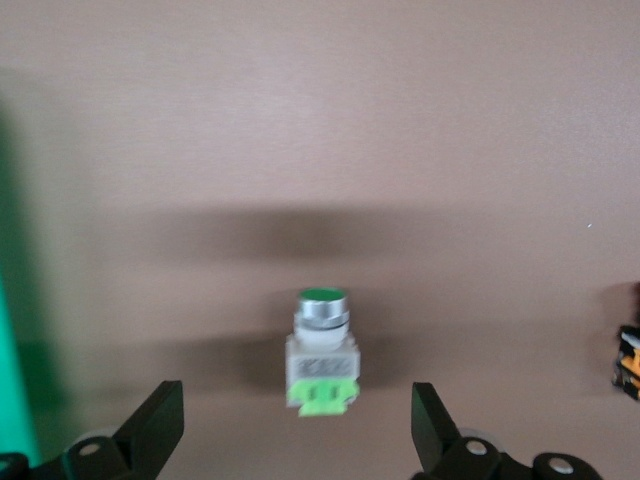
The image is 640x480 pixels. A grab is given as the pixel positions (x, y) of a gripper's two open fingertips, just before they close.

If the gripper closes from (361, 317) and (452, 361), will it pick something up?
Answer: No

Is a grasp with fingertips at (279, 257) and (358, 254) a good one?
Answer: No

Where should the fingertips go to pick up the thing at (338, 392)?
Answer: [[266, 341], [369, 335]]

